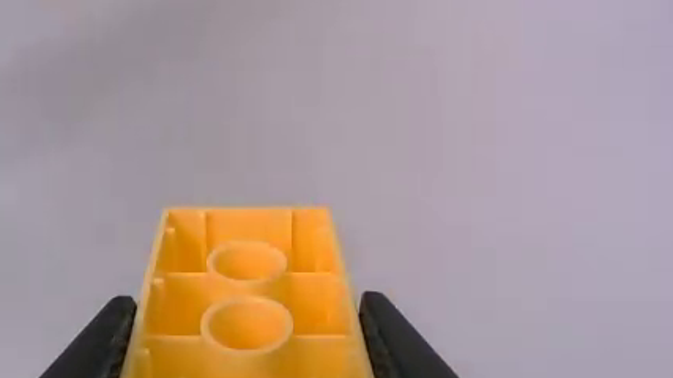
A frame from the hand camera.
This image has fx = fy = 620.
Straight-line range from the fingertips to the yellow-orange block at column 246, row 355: 0.6in.
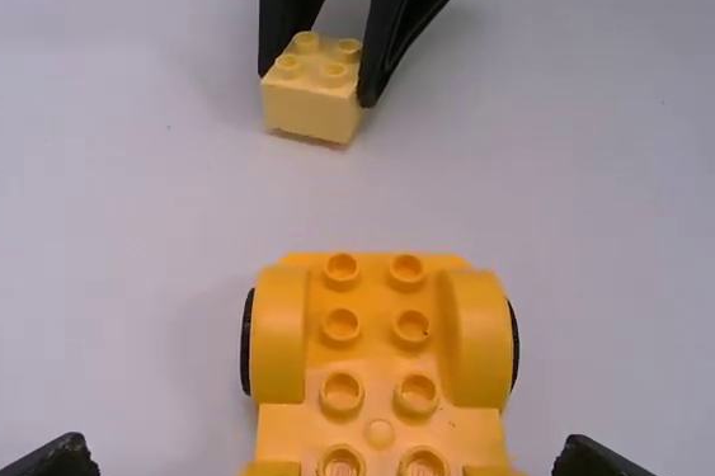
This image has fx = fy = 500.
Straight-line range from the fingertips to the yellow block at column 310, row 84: 5.0in.
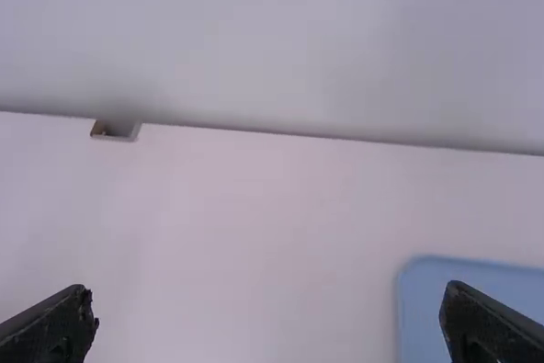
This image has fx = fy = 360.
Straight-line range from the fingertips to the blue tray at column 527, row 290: 14.9in.
